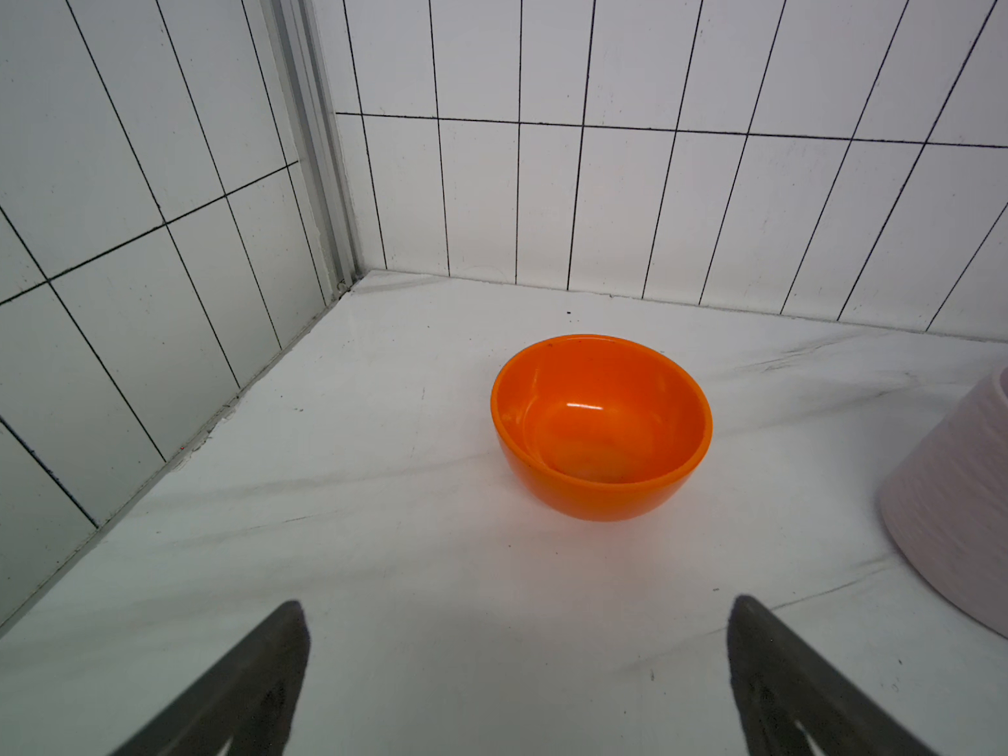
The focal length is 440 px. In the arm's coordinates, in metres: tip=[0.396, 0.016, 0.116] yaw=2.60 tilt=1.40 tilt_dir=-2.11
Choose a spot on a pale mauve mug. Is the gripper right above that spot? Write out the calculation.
Pale mauve mug: at (1001, 503)
Spot straight below the gripper: below the picture
Gap right in the picture ≈ 0.208 m
Gap up in the picture ≈ 0.066 m
Picture right, in the arm's axes = (cos(yaw), sin(yaw)) = (cos(2.60), sin(2.60)) = (-0.857, 0.516)
Picture up, in the arm's axes = (-sin(yaw), cos(yaw)) = (-0.516, -0.857)
Move = gap right · picture right + gap up · picture up = 0.208 · (-0.857, 0.516) + 0.066 · (-0.516, -0.857) = (-0.212, 0.051) m
Goal = tip + move = (0.396, 0.016) + (-0.212, 0.051) = (0.184, 0.067) m
Distance to move = √((-0.212)² + 0.051²) = 0.218 m
Lined up (within 0.02 m)? 0.218 ≥ 0.02, so no
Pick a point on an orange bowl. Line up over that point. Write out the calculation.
Orange bowl: at (601, 427)
Spot straight below the gripper: below the picture
Gap right in the picture ≈ 0.066 m
Gap up in the picture ≈ 0.150 m
Picture right, in the arm's axes = (cos(yaw), sin(yaw)) = (cos(2.60), sin(2.60)) = (-0.857, 0.516)
Picture up, in the arm's axes = (-sin(yaw), cos(yaw)) = (-0.516, -0.857)
Move = gap right · picture right + gap up · picture up = 0.066 · (-0.857, 0.516) + 0.150 · (-0.516, -0.857) = (-0.134, -0.094) m
Goal = tip + move = (0.396, 0.016) + (-0.134, -0.094) = (0.262, -0.078) m
Distance to move = √((-0.134)² + (-0.094)²) = 0.164 m
Already lined up (within 0.02 m)? 0.164 ≥ 0.02, so no
